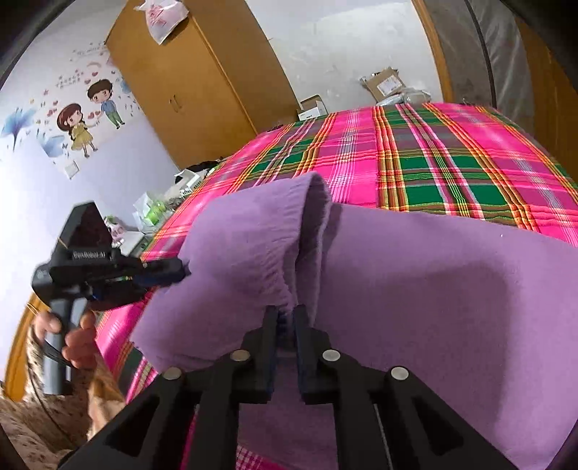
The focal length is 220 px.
- camera-to-wooden wardrobe at (202, 80) distance: 80.1 centimetres
- real distance the wooden wardrobe at (202, 80) to the purple fleece garment at (434, 289): 123.5 centimetres
- lens-to-purple fleece garment at (434, 289) distance: 11.6 centimetres
- lens-to-spot at pixel (212, 272) distance: 18.0 centimetres
